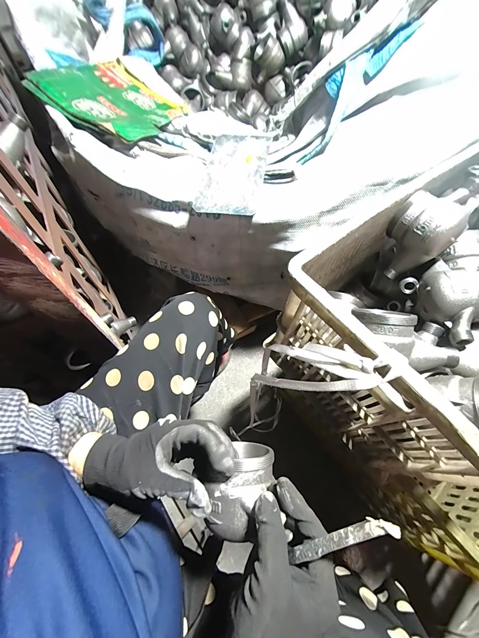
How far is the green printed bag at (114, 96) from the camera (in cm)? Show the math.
Opposite edges: (23, 80), (187, 111)
Actual size ≈ 40.3 cm
Size in the image = √((187 − 23)² + (111 − 80)²) = 167 px
Focal length ≈ 260 px
Depth = focal length × actual size / size in the image = 260 × 40.3 / 167 = 62.7 cm
